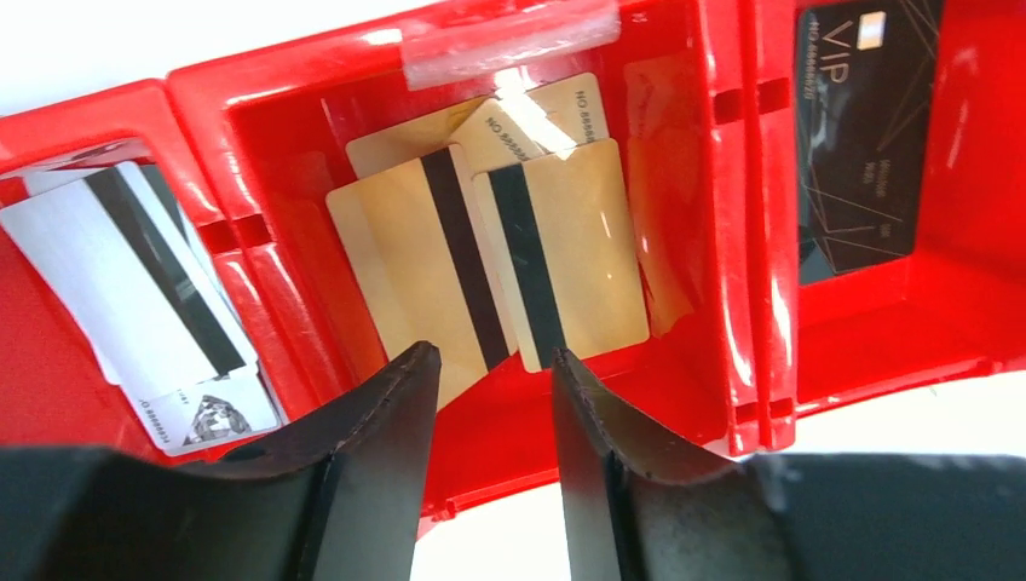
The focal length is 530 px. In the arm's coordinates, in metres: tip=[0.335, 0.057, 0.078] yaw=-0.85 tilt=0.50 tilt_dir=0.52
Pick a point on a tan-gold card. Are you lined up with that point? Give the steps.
Tan-gold card: pixel (553, 199)
Where the gripper would land: (483, 291)
Gap right in the image: about 0.028 m
Gap up in the image: about 0.032 m
Image right, in the arm's axes = (cos(yaw), sin(yaw)) = (cos(-0.85), sin(-0.85)) = (0.660, -0.751)
Image up, in the arm's axes = (-sin(yaw), cos(yaw)) = (0.751, 0.660)
Move = gap right * image right + gap up * image up = 0.028 * (0.660, -0.751) + 0.032 * (0.751, 0.660) = (0.043, 0.000) m
New position = tip + move = (0.335, 0.057) + (0.043, 0.000) = (0.378, 0.057) m
Distance to move = sqrt(0.043^2 + 0.000^2) = 0.043 m
Lined up (within 0.02 m)? 0.043 >= 0.02, so no
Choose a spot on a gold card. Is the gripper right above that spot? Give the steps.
Gold card: pixel (415, 138)
Where the gripper would land: (483, 291)
Gap right in the image: about -0.022 m
Gap up in the image: about 0.054 m
Image right, in the arm's axes = (cos(yaw), sin(yaw)) = (cos(-0.85), sin(-0.85)) = (0.660, -0.751)
Image up, in the arm's axes = (-sin(yaw), cos(yaw)) = (0.751, 0.660)
Move = gap right * image right + gap up * image up = -0.022 * (0.660, -0.751) + 0.054 * (0.751, 0.660) = (0.026, 0.052) m
New position = tip + move = (0.335, 0.057) + (0.026, 0.052) = (0.361, 0.109) m
Distance to move = sqrt(0.026^2 + 0.052^2) = 0.058 m
Lined up (within 0.02 m)? 0.058 >= 0.02, so no
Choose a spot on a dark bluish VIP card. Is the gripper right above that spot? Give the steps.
Dark bluish VIP card: pixel (866, 39)
Where the gripper would land: (483, 291)
Gap right in the image: about 0.136 m
Gap up in the image: about 0.087 m
Image right, in the arm's axes = (cos(yaw), sin(yaw)) = (cos(-0.85), sin(-0.85)) = (0.660, -0.751)
Image up, in the arm's axes = (-sin(yaw), cos(yaw)) = (0.751, 0.660)
Move = gap right * image right + gap up * image up = 0.136 * (0.660, -0.751) + 0.087 * (0.751, 0.660) = (0.155, -0.045) m
New position = tip + move = (0.335, 0.057) + (0.155, -0.045) = (0.490, 0.012) m
Distance to move = sqrt(0.155^2 + (-0.045)^2) = 0.161 m
Lined up (within 0.02 m)? 0.161 >= 0.02, so no
